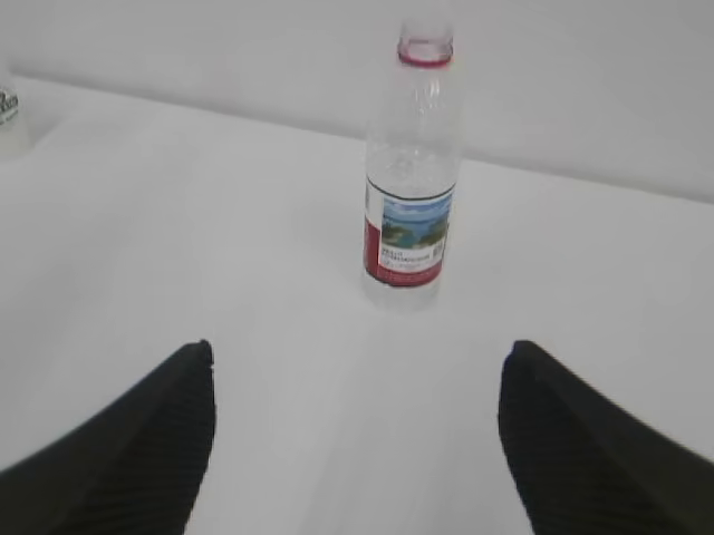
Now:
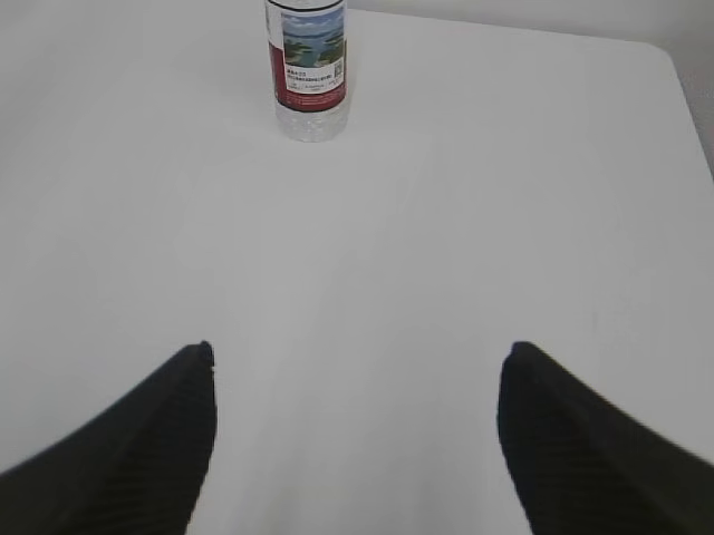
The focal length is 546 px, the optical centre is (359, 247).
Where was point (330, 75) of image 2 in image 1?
[428, 255]
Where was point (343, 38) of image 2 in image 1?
[446, 221]
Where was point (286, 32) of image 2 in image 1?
[386, 216]
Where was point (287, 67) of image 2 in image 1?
[382, 245]
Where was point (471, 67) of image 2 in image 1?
[578, 236]
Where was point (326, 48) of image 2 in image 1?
[427, 233]
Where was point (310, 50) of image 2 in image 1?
[410, 234]
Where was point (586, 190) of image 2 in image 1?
out of view
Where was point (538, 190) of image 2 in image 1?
[663, 408]
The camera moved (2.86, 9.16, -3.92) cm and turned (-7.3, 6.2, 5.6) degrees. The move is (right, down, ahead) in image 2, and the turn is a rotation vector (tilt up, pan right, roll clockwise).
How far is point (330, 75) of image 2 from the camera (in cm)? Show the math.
Match in image 1: (428, 255)
Lens distortion: small
Without the rotation = (428, 255) rotated by (7.3, -6.2, -5.6) degrees = (366, 182)
Shift in y = 182 − 75 = 107 px
Pixels from centre = 182 − 247 = -65 px
Depth = (focal length × move down − pixels from centre × move ahead) / shift = (546 × 9.16 − (-65) × (-3.92)) / 107 = (5001.36 − 254.8) / 107 = 4746.56 / 107 = 44.4 cm
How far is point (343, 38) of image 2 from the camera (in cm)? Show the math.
Match in image 1: (446, 221)
Lens distortion: small
Without the rotation = (446, 221) rotated by (7.3, -6.2, -5.6) degrees = (381, 146)
Shift in y = 146 − 38 = 108 px
Pixels from centre = 146 − 247 = -101 px
Depth = (focal length × move down − pixels from centre × move ahead) / shift = (546 × 9.16 − (-101) × (-3.92)) / 108 = (5001.36 − 395.92) / 108 = 4605.44 / 108 = 42.6 cm
